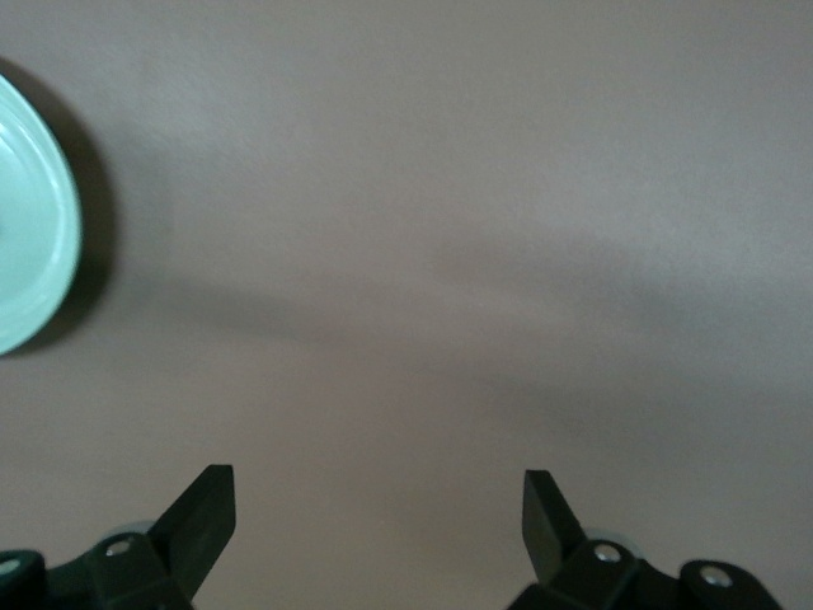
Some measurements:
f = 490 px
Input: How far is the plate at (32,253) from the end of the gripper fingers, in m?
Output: 0.292 meters
